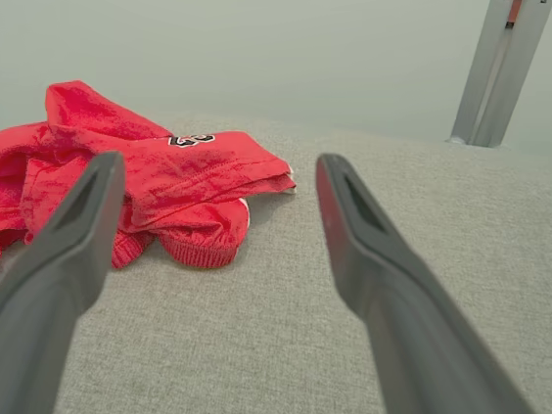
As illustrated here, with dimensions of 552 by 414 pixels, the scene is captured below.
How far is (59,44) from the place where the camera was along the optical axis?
783 mm

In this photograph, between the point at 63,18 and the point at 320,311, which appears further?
the point at 63,18

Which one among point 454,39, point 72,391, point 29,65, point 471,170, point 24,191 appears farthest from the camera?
point 29,65

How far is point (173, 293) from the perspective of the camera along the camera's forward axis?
0.956 ft

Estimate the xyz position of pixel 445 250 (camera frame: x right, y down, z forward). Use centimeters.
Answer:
(11.3, 2.7, 34.8)

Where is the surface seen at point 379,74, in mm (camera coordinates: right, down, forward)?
(163, -212, 771)

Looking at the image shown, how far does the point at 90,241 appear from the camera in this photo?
0.077 meters

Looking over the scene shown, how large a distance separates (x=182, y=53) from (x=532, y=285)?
24.71 inches

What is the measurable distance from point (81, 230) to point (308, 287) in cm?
23.9

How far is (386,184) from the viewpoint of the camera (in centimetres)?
41.2

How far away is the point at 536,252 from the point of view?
357 millimetres

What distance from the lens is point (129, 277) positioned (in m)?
0.298

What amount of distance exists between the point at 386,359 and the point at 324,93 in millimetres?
748

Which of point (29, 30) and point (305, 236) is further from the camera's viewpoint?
point (29, 30)

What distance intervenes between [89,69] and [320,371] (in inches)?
28.67

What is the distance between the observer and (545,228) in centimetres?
38.2

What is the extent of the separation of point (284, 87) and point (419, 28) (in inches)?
8.78

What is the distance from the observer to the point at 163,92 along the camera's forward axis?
820 millimetres

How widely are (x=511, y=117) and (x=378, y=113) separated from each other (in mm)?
197

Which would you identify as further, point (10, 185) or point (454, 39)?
point (454, 39)

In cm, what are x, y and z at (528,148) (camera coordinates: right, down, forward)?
(39.4, -9.6, 80.7)

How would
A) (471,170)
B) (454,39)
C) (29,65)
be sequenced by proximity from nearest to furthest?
(471,170) < (454,39) < (29,65)

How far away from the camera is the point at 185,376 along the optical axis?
25.3 centimetres
